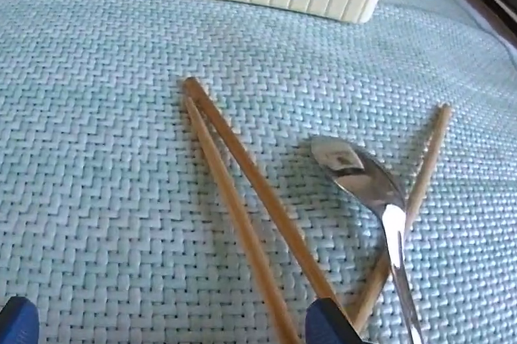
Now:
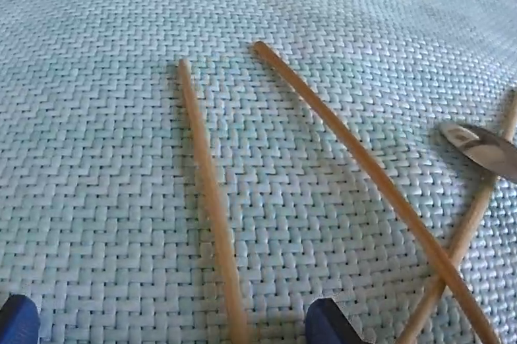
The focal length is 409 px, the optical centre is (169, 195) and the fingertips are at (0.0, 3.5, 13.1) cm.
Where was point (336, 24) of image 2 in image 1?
[274, 58]
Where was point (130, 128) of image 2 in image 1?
[44, 164]
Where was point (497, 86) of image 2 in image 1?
[443, 127]
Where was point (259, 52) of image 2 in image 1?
[187, 87]
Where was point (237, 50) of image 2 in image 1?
[165, 83]
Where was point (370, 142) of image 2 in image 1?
[288, 188]
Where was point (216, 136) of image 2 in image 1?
[126, 177]
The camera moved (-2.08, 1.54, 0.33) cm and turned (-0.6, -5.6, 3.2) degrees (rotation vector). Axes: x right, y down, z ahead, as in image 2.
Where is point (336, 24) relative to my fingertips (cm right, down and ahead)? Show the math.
In image 1: (274, 58)
Lens distortion: too large to triangulate
Depth ≈ 21.4 cm
Right of the camera ≈ 10.0 cm
Down from the camera ≈ -10.3 cm
Offset = (right, down, depth) - fingertips = (10.0, -10.3, 21.4) - (0.0, 3.5, 13.1) = (10.0, -13.8, 8.3) cm
Between the fingers? no
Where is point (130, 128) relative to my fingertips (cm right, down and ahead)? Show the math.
In image 1: (44, 164)
Lens distortion: too large to triangulate
Depth ≈ 16.6 cm
Right of the camera = (x - centre x) · depth / focal length = (130 - 169) · 16.6 / 409 = -1.6 cm
Down from the camera = (y - centre y) · depth / focal length = (128 - 195) · 16.6 / 409 = -2.7 cm
Offset = (right, down, depth) - fingertips = (-1.6, -2.7, 16.6) - (0.0, 3.5, 13.1) = (-1.6, -6.2, 3.5) cm
Between the fingers? no
